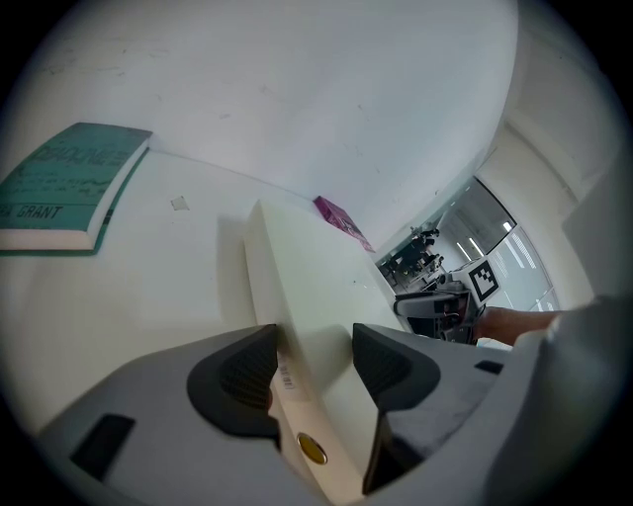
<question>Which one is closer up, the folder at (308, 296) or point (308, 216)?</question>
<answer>Should be the folder at (308, 296).</answer>
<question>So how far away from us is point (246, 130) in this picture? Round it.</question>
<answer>24 cm or so.</answer>
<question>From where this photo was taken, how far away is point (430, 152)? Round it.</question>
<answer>Close to 60 cm.</answer>
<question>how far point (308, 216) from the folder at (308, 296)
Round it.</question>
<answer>About 9 cm.</answer>
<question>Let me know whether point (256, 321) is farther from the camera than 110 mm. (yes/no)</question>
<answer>Yes</answer>
